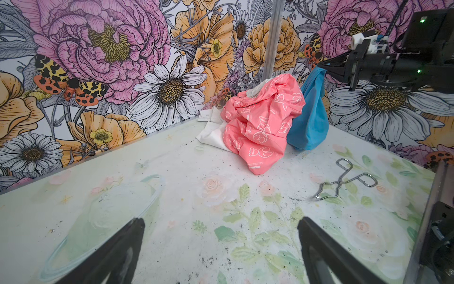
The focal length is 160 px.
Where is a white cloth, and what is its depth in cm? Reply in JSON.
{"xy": [210, 136], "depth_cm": 54.8}
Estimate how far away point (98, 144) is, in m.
0.56
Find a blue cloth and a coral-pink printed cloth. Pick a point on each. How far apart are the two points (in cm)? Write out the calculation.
Blue cloth: at (308, 132), depth ~ 47.5 cm
Coral-pink printed cloth: at (259, 117), depth ~ 48.0 cm
Gap in the image plane ~ 15.1 cm
Depth gap = 48.0 - 47.5 = 0.5 cm
Distance = sqrt(gap in the image plane**2 + depth gap**2) = sqrt(15.1**2 + 0.5**2) = 15.1 cm
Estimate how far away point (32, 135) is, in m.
0.45
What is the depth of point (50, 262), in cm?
31.8
